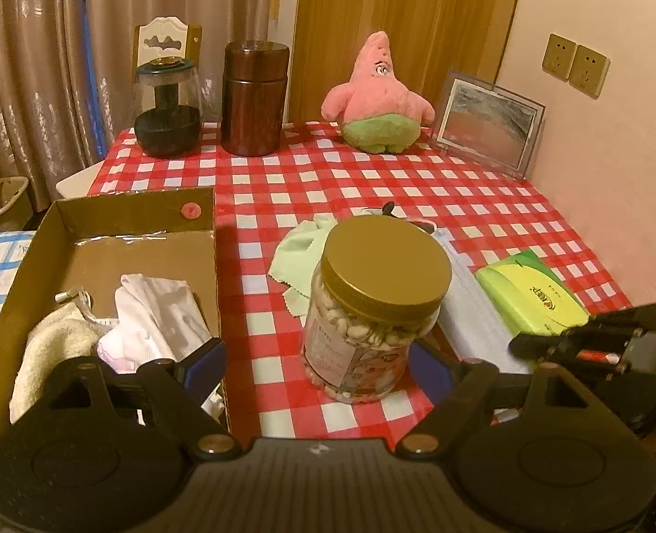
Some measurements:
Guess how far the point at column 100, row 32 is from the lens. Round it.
99 centimeters.

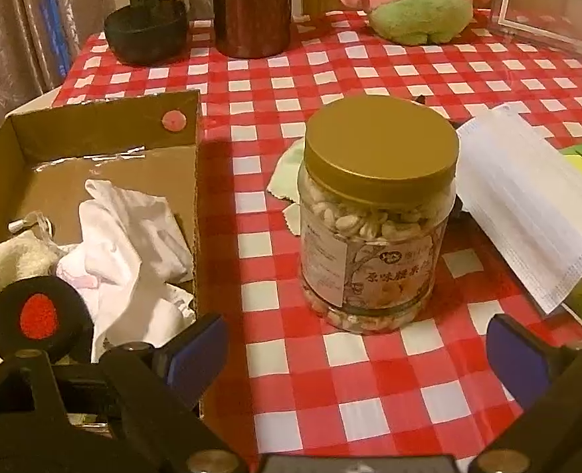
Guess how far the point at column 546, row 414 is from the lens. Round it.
7 centimeters.

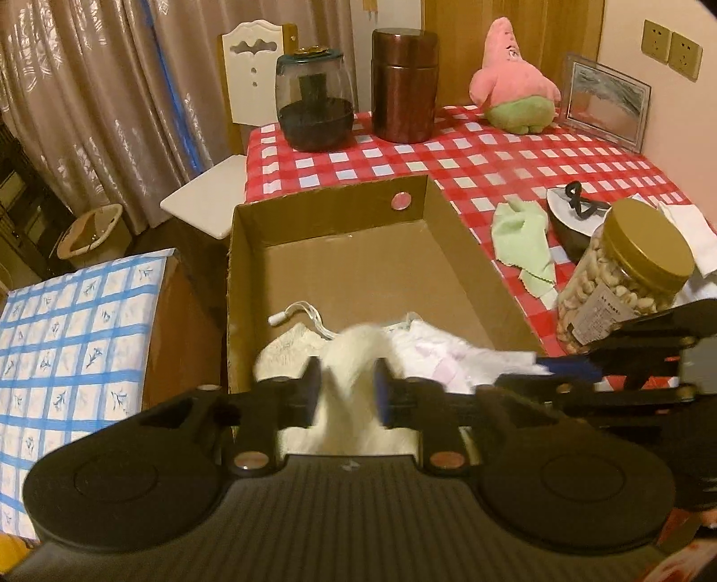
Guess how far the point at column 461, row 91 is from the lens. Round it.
62 centimeters.

